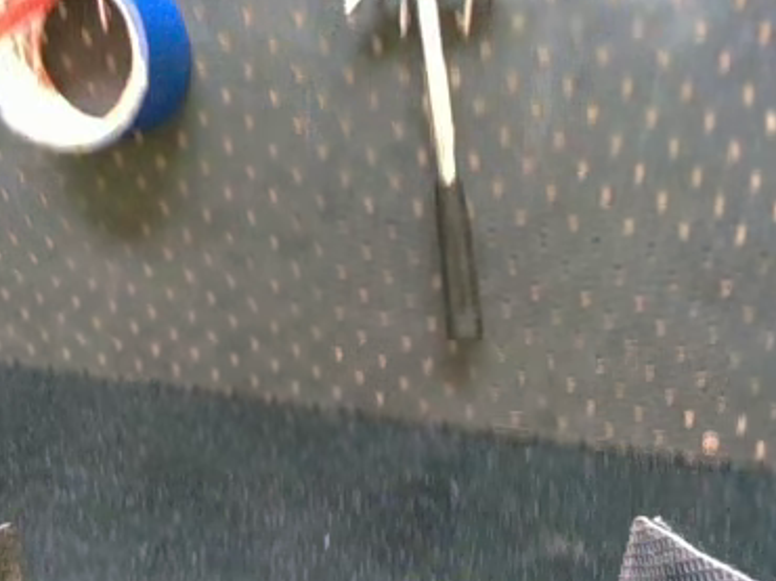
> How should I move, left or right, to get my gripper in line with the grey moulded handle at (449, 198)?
Right.
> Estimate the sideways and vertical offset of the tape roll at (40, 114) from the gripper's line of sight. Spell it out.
Six inches to the left, zero inches up.
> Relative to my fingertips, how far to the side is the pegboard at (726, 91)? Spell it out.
Seven inches to the right.
